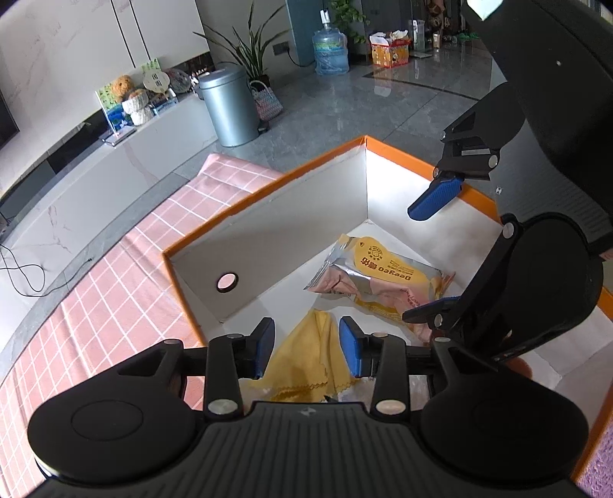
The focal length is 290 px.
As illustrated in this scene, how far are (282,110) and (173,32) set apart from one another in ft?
2.807

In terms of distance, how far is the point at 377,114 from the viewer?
138.4 centimetres

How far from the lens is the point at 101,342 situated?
27.1cm

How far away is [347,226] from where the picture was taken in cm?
30.7

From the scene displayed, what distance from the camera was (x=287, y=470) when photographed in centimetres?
4.2

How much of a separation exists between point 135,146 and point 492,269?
57.31 inches

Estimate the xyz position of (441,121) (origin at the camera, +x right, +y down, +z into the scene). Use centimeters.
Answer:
(70.3, -71.3, 127.5)

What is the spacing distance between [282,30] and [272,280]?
2.157 meters

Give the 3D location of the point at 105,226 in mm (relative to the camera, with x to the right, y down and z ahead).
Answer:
(-996, -144, 1146)

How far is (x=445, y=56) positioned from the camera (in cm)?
225.1

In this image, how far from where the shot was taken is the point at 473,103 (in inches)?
55.69

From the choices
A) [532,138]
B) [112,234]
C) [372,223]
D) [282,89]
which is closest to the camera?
[532,138]

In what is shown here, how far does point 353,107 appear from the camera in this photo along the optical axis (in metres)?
1.469

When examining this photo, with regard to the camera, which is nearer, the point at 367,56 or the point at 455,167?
the point at 455,167

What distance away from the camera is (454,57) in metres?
2.248

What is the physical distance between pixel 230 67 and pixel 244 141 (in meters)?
0.408

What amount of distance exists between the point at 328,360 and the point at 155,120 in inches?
55.32

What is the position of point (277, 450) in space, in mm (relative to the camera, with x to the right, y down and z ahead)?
(-6, 39, 47)

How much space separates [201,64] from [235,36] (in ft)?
0.958

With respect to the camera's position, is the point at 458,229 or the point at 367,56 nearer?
the point at 458,229

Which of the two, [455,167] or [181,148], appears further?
[181,148]

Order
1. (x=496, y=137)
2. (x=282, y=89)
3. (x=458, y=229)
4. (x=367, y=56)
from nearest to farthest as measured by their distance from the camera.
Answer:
1. (x=496, y=137)
2. (x=458, y=229)
3. (x=282, y=89)
4. (x=367, y=56)

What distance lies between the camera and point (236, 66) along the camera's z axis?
3.794 ft
